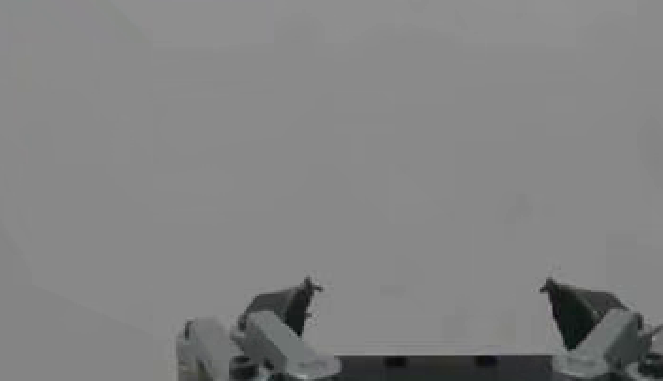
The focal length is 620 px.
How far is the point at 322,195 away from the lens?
2.342ft

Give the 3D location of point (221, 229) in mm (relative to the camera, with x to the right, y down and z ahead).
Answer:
(-120, 42, 714)

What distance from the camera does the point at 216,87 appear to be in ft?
2.377

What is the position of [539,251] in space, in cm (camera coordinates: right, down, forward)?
(23.9, 7.0, 69.9)

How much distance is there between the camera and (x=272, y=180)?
71.6 centimetres

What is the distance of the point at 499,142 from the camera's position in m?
0.712

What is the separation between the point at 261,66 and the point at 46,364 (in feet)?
1.305

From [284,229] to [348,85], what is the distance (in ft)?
0.591

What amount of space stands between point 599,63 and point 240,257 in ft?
1.580

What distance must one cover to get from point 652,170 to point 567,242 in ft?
0.450

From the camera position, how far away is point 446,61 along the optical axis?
0.721 m

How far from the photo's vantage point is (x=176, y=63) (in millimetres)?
727

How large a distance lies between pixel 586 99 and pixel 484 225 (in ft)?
0.650

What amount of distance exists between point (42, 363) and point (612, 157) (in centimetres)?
67.8

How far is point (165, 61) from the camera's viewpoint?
2.385ft

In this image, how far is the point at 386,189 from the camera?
0.712 metres

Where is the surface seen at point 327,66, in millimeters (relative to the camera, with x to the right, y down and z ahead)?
(-3, -145, 724)

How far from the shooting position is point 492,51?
0.721 metres
